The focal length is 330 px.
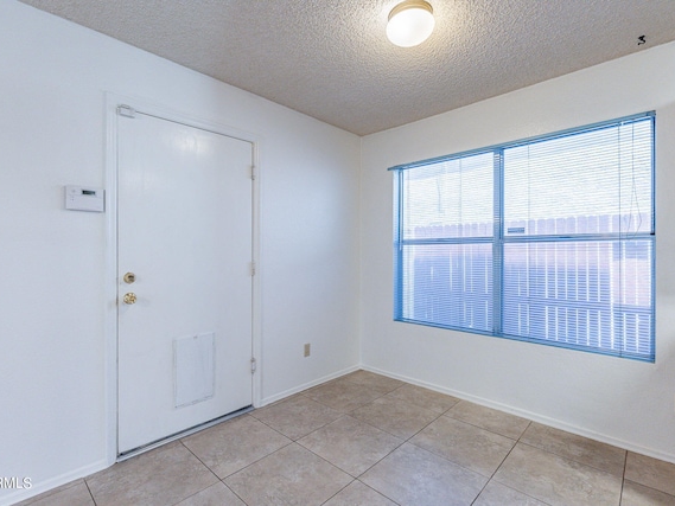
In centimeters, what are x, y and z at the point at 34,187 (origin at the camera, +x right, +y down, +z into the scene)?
(-157, -34, 165)

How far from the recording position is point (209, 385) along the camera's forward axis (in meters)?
2.35

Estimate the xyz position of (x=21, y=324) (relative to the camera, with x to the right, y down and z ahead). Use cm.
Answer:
(-160, 36, 161)

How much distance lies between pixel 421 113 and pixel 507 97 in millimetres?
685

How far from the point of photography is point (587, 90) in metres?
2.31

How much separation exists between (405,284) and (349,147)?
1.57 m

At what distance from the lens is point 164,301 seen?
2.13 metres

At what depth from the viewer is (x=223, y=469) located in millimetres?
1862

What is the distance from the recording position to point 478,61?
2.20 metres

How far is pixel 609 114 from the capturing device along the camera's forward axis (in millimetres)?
2239

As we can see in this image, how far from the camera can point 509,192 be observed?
269cm

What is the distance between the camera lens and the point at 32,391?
163cm

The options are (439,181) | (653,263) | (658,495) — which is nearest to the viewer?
(658,495)

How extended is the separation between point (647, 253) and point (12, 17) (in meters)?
3.80

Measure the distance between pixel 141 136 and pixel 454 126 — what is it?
2478mm

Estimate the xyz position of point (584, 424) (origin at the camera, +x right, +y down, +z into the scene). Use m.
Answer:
(1.68, 1.18, 2.31)

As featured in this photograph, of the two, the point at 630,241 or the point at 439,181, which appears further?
the point at 439,181

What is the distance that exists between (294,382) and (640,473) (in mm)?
2328

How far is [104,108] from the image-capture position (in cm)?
188

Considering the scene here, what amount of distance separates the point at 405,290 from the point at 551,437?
158 cm

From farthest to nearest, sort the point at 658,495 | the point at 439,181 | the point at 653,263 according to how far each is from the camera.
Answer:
the point at 439,181, the point at 653,263, the point at 658,495

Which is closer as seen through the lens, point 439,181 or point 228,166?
point 228,166
